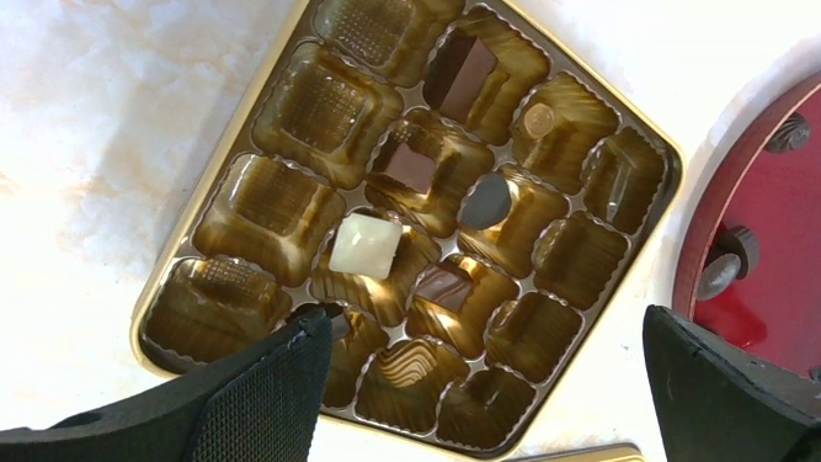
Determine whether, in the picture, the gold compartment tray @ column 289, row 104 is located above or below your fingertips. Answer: above
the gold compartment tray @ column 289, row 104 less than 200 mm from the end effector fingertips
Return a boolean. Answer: true
